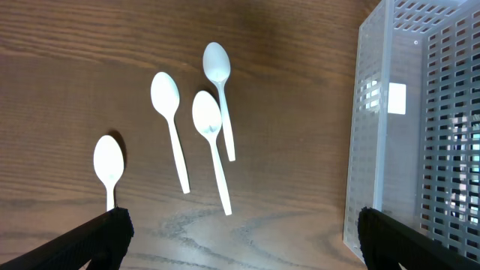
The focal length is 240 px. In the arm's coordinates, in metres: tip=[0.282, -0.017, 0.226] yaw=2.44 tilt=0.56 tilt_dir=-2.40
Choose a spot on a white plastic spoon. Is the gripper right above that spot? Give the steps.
White plastic spoon: pixel (215, 60)
Going straight down, the gripper lands at: (226, 178)
Error right in the image ≈ -0.018 m
Error up in the image ≈ 0.162 m
Image right, in the arm's axes = (cos(yaw), sin(yaw)) = (cos(2.44), sin(2.44)) = (-0.764, 0.645)
Image up, in the arm's axes = (-sin(yaw), cos(yaw)) = (-0.645, -0.764)
Move = error right * image right + error up * image up = -0.018 * (-0.764, 0.645) + 0.162 * (-0.645, -0.764) = (-0.091, -0.135) m
New position = tip + move = (0.282, -0.017) + (-0.091, -0.135) = (0.191, -0.152) m
Length of the move = sqrt((-0.091)^2 + (-0.135)^2) = 0.163 m
Lined up (within 0.02 m)? 0.163 >= 0.02, so no
